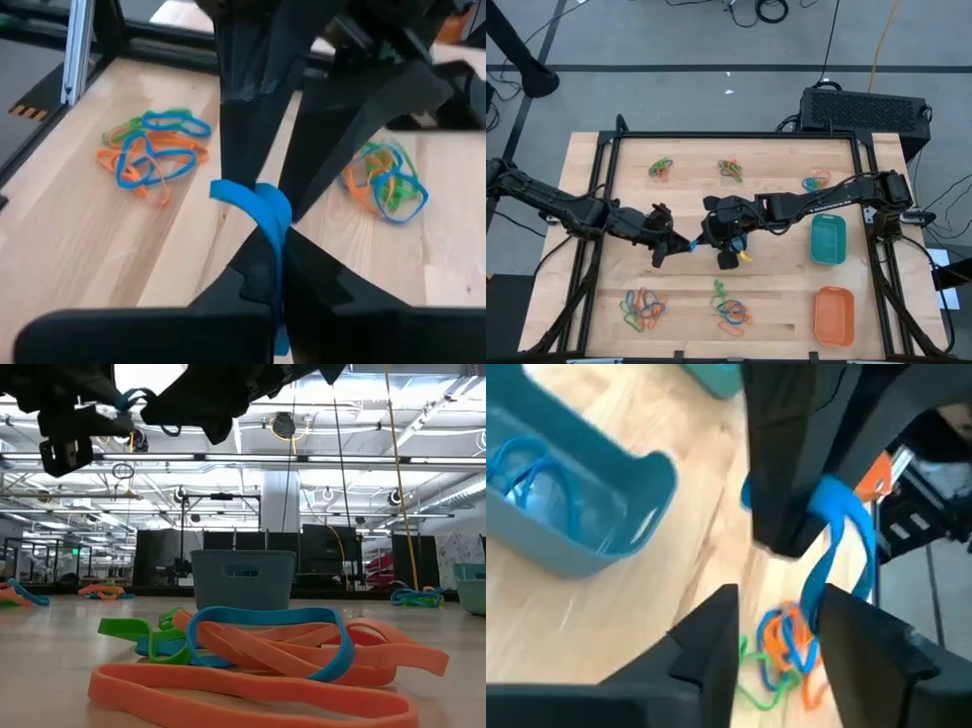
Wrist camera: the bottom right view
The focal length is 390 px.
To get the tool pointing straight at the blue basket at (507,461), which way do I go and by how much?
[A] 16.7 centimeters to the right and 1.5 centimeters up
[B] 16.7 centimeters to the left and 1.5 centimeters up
B
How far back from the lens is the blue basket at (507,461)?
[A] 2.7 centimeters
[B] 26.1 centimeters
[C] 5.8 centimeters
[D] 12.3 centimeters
B
